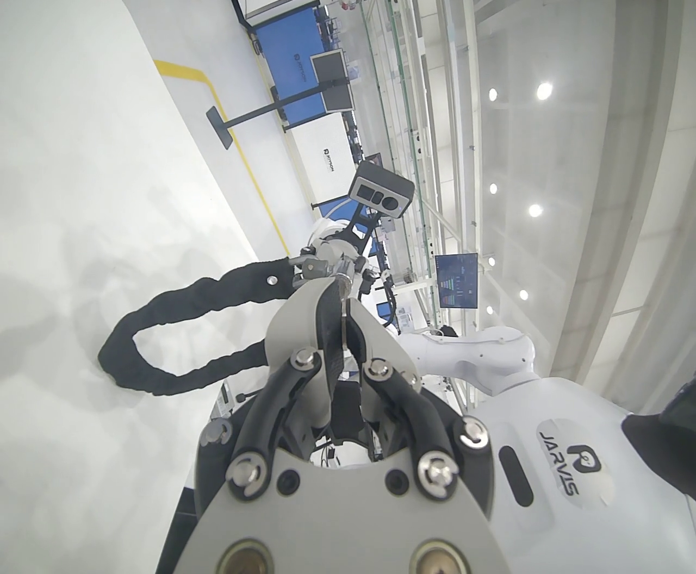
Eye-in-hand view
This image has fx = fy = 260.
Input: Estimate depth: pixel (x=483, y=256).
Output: 4.91 m
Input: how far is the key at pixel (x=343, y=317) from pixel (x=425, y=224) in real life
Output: 5.48 m
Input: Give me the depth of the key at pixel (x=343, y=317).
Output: 0.13 m
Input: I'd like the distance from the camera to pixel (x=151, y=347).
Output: 0.32 m
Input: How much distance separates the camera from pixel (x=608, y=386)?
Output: 3.88 m
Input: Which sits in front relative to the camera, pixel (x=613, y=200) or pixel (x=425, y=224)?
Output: pixel (x=613, y=200)
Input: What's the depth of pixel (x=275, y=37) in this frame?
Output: 3.23 m
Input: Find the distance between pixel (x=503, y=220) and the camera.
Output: 4.35 m
